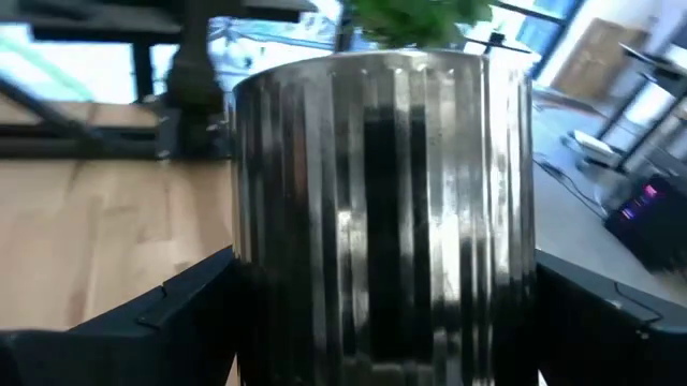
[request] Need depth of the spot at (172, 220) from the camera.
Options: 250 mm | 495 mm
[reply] 495 mm
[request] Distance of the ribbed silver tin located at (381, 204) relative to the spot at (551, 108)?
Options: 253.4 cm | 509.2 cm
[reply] 509.2 cm
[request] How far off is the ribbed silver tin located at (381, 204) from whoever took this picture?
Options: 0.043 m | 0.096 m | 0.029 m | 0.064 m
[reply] 0.064 m
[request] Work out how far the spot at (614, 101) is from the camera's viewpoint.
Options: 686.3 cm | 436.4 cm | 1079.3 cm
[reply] 436.4 cm
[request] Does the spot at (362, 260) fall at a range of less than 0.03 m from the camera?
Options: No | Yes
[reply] No
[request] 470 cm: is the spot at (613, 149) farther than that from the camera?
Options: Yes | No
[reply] No
